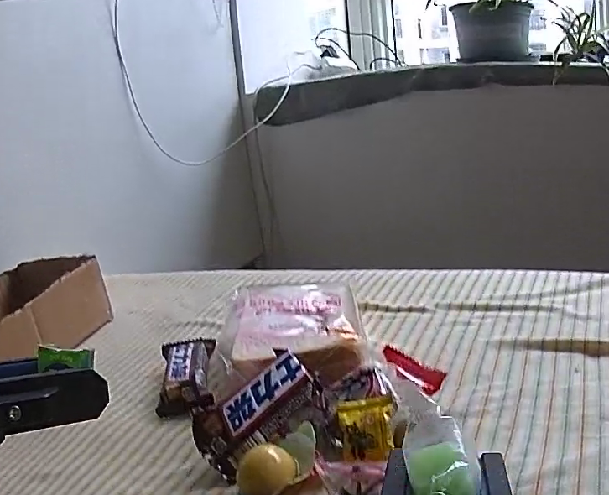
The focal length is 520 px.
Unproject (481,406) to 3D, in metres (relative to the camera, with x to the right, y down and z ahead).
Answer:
(0.093, 0.084, 0.254)

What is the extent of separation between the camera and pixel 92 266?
0.465 metres

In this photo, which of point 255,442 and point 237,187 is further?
point 237,187

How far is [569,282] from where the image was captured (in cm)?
37.2

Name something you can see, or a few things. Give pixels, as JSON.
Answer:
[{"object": "clear-wrapped green sweet", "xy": [439, 474]}]

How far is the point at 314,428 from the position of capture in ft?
0.787

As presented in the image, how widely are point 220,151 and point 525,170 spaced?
1.706 ft

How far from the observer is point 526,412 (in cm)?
24.1

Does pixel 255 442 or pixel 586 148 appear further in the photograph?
pixel 586 148

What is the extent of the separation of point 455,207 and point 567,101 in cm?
25.2

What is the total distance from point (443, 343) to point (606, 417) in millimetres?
125

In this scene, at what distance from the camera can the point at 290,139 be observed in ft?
3.057

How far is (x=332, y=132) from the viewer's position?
0.888 metres

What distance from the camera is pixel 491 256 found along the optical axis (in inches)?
31.82

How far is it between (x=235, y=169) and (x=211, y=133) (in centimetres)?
9.3

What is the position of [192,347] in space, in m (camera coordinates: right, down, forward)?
(-0.079, 0.066, 0.348)

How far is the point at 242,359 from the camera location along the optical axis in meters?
0.294

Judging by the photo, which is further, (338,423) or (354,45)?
(354,45)
